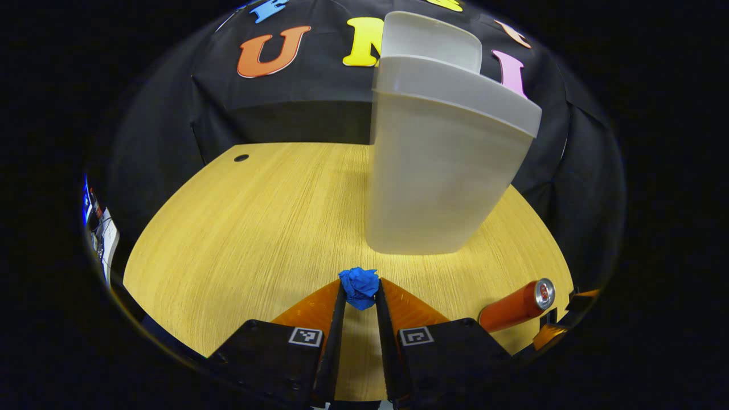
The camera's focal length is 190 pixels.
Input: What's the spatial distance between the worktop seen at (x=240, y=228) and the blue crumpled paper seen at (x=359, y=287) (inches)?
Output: about 10.5 inches
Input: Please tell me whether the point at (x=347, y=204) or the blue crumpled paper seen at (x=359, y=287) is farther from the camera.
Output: the point at (x=347, y=204)
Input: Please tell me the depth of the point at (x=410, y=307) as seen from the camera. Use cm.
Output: about 9.7 centimeters
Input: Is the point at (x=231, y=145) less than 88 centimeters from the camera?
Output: yes
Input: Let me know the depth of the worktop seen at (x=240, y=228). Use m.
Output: about 0.275 meters
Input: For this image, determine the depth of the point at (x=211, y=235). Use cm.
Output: about 25.2 centimeters
